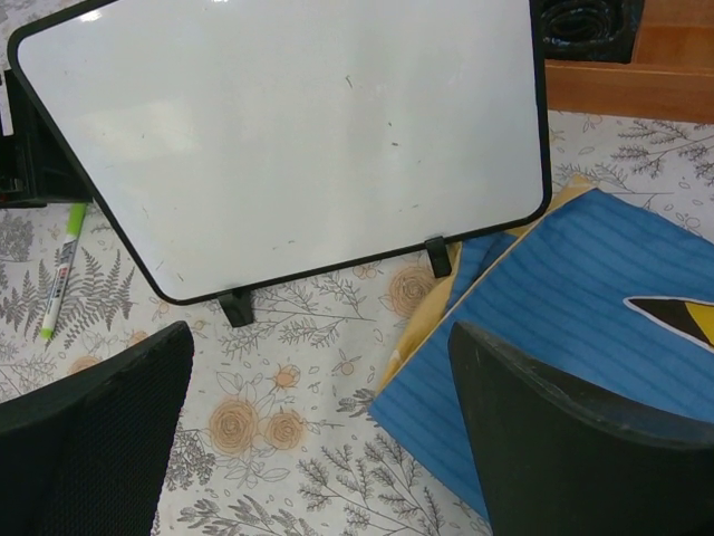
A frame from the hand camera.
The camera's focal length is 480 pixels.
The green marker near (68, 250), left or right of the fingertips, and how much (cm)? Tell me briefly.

Should be 24.4 cm to the left.

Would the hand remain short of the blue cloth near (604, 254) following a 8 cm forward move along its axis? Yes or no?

Yes

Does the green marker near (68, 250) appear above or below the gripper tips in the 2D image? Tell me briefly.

The green marker near (68, 250) appears above the gripper tips in the 2D image.

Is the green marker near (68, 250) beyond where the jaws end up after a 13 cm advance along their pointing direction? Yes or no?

Yes

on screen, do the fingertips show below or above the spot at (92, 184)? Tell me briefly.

The fingertips appear below the spot at (92, 184) in the 2D image.

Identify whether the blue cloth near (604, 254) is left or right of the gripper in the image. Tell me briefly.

Right, judging by the image.

